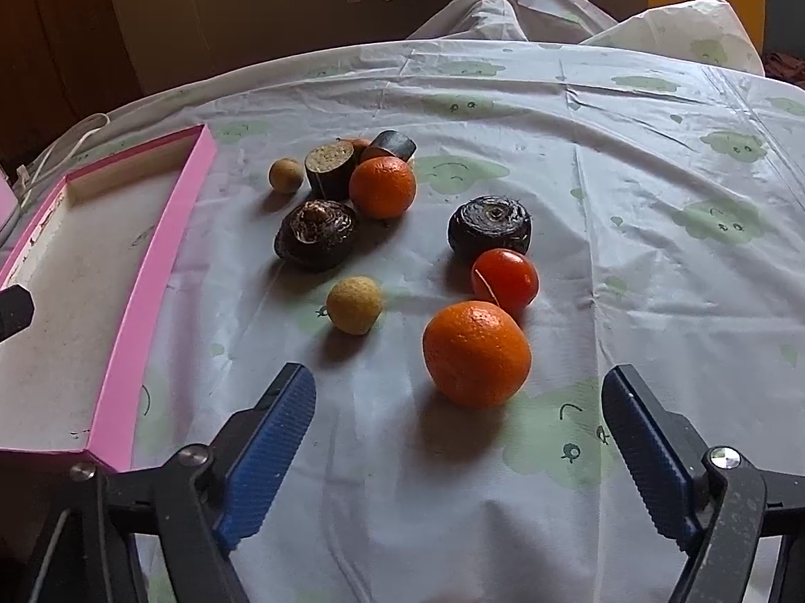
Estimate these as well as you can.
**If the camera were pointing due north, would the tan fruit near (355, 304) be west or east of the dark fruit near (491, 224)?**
west

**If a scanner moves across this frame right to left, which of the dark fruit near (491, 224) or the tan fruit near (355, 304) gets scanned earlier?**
the dark fruit

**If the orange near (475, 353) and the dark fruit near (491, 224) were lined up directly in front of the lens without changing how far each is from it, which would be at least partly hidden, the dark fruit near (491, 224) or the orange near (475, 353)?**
the dark fruit

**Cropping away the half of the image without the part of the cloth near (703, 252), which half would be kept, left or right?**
right

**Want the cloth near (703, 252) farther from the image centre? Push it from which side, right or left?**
left

